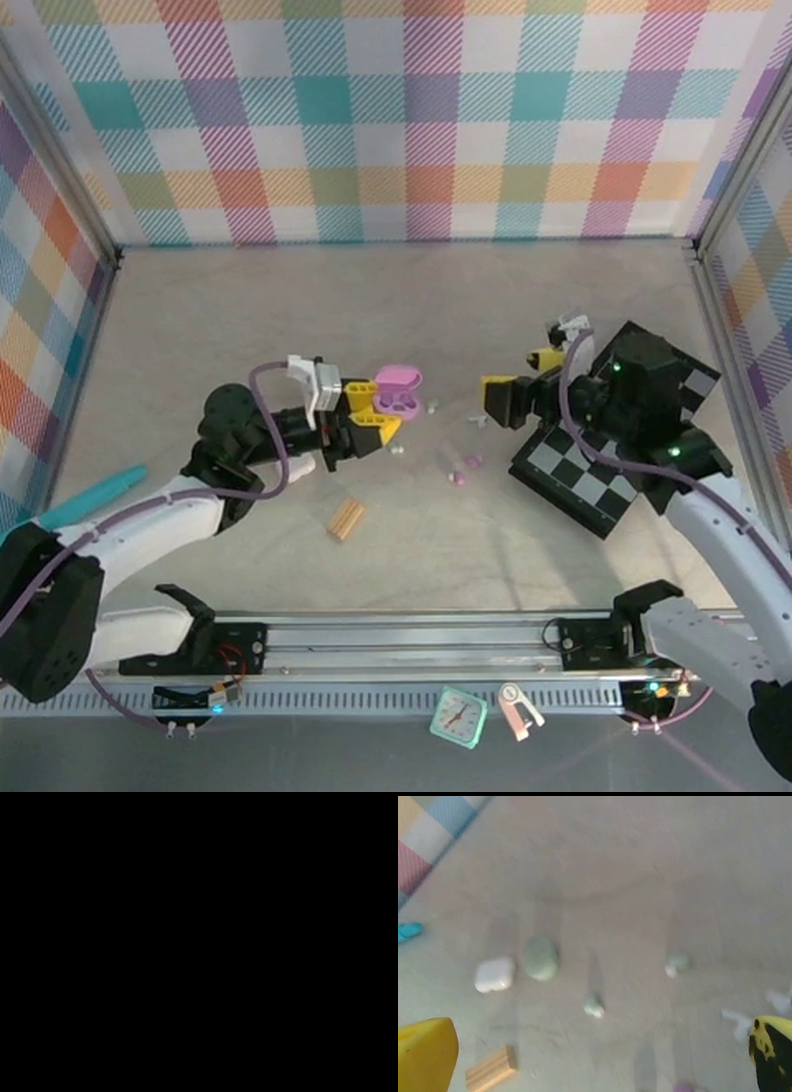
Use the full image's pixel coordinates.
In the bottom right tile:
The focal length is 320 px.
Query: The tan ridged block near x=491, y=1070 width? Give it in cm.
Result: roughly 3.1 centimetres
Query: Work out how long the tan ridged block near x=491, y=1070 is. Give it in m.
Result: roughly 0.064 metres
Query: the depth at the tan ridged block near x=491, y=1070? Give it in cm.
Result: roughly 35.5 centimetres
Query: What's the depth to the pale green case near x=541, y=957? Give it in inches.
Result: roughly 15.5 inches
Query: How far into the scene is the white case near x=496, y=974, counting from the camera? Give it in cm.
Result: roughly 42.2 centimetres
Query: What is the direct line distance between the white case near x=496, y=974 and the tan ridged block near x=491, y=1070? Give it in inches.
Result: roughly 4.6 inches
